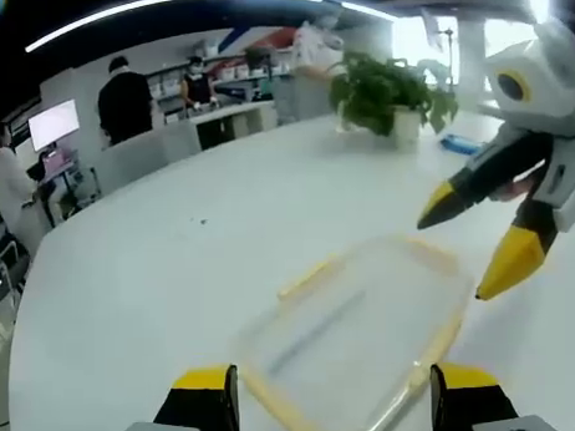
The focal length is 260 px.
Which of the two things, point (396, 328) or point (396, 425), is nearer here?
point (396, 425)

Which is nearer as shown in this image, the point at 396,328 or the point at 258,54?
the point at 396,328

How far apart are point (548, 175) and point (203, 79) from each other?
167.85 inches

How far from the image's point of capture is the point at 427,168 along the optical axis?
542mm

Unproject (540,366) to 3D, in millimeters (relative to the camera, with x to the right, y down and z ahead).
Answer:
(222, 132, 122)

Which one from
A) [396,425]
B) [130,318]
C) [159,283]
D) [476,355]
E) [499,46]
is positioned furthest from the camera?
[499,46]

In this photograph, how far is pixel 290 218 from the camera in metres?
0.424

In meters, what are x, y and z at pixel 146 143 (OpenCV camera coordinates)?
(-0.546, -0.280, 0.882)

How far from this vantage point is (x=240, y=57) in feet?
15.179

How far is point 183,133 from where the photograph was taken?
0.969m

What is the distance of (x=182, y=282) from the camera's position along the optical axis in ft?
1.075

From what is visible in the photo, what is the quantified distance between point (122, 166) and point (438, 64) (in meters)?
1.097

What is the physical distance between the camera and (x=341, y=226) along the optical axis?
38.1 centimetres

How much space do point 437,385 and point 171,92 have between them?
5.118m

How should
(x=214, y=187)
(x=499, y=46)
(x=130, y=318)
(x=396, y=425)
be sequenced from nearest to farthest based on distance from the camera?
(x=396, y=425) < (x=130, y=318) < (x=214, y=187) < (x=499, y=46)

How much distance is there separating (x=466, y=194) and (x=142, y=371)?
351mm

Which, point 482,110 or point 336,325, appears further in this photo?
point 482,110

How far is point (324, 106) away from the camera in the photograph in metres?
1.523

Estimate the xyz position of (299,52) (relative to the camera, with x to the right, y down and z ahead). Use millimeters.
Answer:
(27, -959, 1348)

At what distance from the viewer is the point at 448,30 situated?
4.881ft

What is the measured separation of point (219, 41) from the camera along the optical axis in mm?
4318

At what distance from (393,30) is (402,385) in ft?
20.141

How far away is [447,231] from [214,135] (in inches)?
147.05
